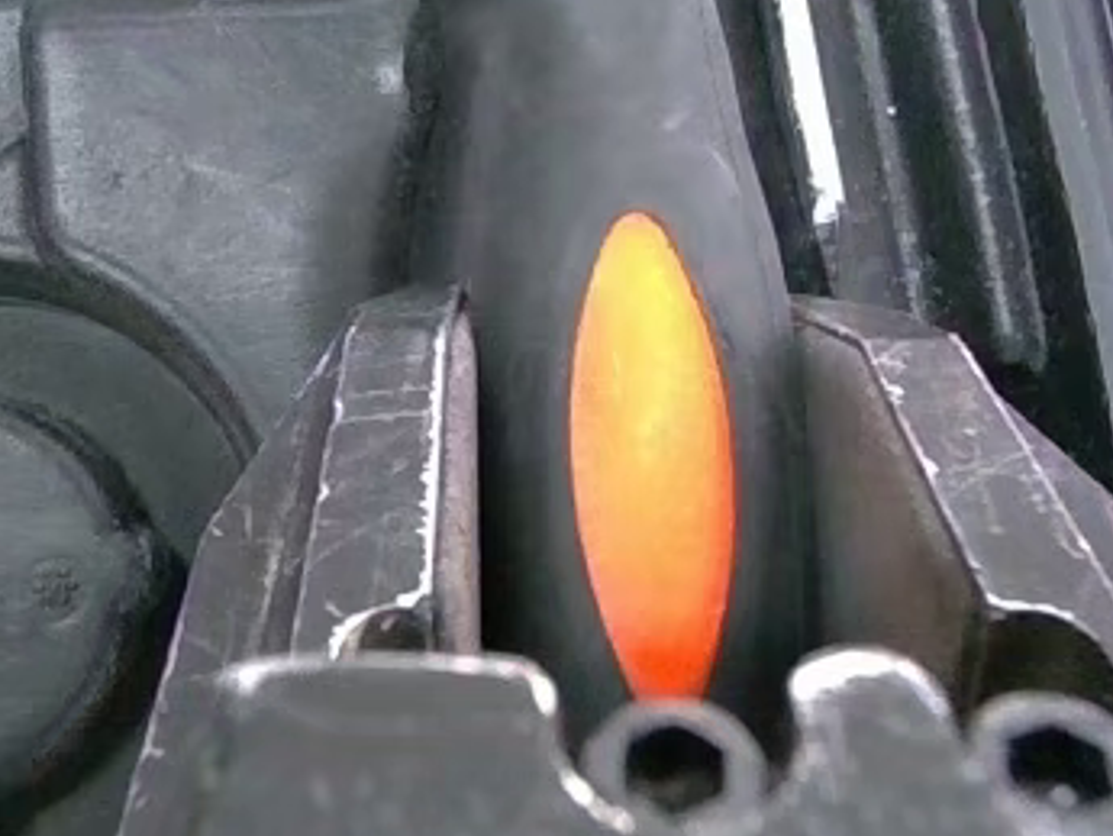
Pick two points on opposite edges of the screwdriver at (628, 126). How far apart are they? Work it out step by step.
True size ≈ 2.0 cm
Edge pixels: (468, 140), (741, 117)
Size in pixels = √((741 − 468)² + (140 − 117)²) = 274 px
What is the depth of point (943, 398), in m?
0.07
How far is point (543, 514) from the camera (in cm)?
7.6
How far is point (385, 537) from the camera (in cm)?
6.2
